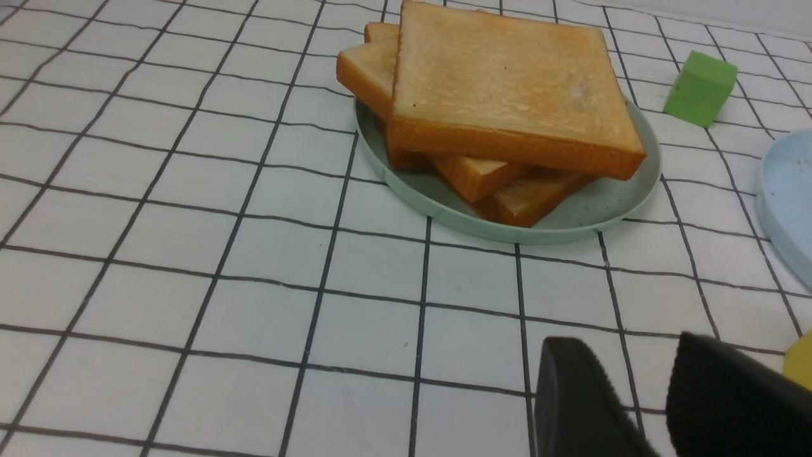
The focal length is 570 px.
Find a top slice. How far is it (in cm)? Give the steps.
Pixel: (509, 96)
Opposite edges: (396, 74), (624, 104)
Span in the image = √((624 − 396)² + (104 − 74)²) = 230 px
True span ≈ 11.3 cm
Distance = focal length × true span / span in the image = 570 × 11.3 / 230 = 28.0 cm
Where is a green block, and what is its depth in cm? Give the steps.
Pixel: (706, 80)
Opposite edges: (688, 121), (714, 58)
Span in the image = √((714 − 688)² + (121 − 58)²) = 68 px
True span ≈ 4.7 cm
Distance = focal length × true span / span in the image = 570 × 4.7 / 68 = 39.4 cm
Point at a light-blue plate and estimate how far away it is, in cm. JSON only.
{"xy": [785, 173], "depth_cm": 38.0}
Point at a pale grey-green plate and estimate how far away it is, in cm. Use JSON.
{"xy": [596, 207], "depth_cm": 33.0}
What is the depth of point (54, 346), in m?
0.228
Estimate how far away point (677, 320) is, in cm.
28.5
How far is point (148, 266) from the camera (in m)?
0.260
